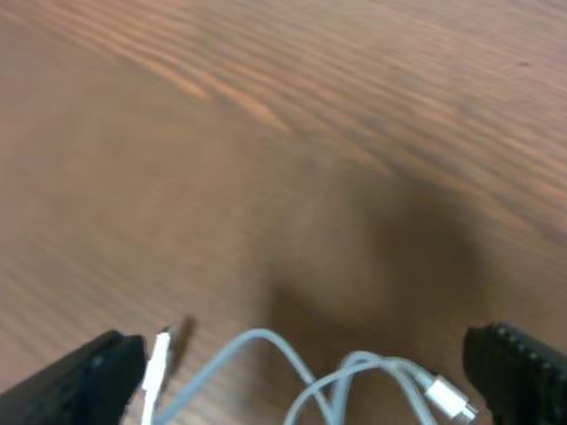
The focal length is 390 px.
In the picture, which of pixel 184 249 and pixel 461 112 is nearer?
pixel 184 249

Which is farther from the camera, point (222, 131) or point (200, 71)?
point (200, 71)

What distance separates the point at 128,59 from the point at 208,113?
7.8 centimetres

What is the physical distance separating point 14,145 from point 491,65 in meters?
0.325

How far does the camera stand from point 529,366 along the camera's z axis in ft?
0.234

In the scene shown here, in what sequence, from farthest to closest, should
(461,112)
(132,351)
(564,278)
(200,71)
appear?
(200,71) → (461,112) → (564,278) → (132,351)

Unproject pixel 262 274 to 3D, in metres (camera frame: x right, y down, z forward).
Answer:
(-0.011, 0.033, 0.209)

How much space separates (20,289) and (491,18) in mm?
364

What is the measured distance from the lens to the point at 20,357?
0.640 feet

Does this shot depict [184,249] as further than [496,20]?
No

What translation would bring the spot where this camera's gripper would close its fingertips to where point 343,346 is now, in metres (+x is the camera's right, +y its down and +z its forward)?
(0.026, 0.034, 0.097)

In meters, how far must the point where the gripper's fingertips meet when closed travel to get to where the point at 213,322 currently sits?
0.114

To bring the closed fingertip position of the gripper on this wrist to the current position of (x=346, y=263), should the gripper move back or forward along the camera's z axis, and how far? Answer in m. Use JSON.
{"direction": "forward", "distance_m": 0.114}

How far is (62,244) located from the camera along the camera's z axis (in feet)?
0.718

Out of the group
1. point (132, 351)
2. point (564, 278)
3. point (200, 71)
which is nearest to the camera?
point (132, 351)

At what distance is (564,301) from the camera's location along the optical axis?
0.197 metres

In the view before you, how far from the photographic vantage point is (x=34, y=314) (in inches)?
8.02

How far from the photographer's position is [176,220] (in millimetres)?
223

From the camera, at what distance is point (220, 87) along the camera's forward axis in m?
0.263

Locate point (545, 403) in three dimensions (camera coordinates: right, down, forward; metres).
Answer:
(0.046, 0.034, 0.065)

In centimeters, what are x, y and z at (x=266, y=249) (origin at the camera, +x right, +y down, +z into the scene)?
(-0.9, 2.1, 21.4)

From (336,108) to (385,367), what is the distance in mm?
162

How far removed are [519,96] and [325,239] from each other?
17.2 cm

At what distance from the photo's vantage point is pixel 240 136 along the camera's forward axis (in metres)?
0.246

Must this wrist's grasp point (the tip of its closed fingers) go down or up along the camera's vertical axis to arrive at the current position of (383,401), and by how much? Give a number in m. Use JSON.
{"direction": "down", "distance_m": 0.057}

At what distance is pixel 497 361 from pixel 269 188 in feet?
0.547

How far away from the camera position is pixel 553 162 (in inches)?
9.12
